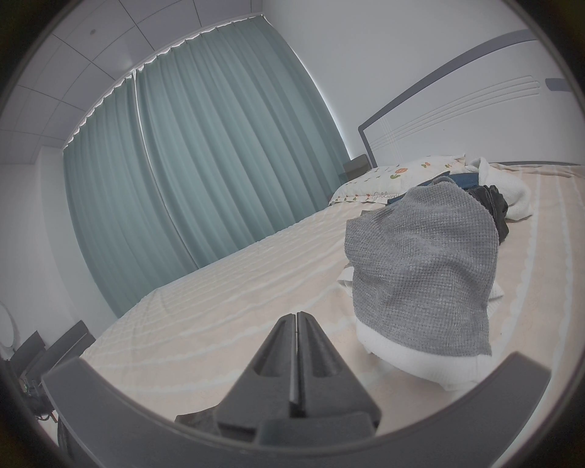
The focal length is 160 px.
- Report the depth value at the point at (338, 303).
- 0.221 meters
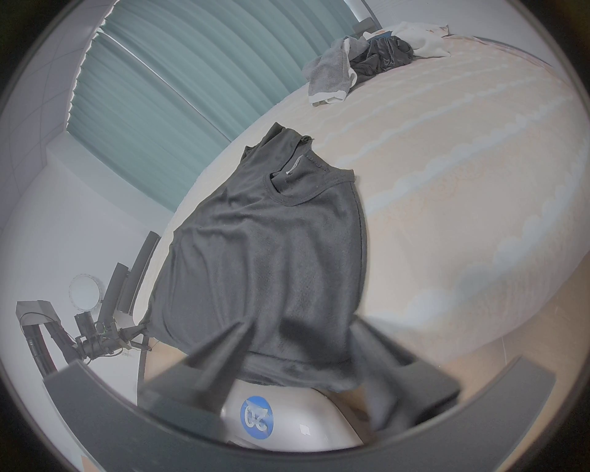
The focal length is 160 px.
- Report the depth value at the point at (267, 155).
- 0.302 meters
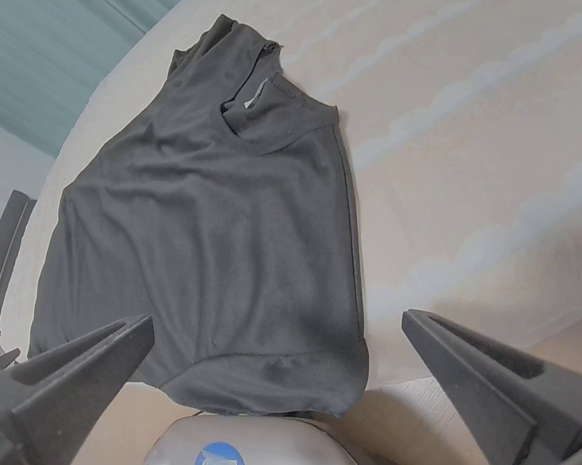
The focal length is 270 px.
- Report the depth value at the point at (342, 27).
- 0.206 meters
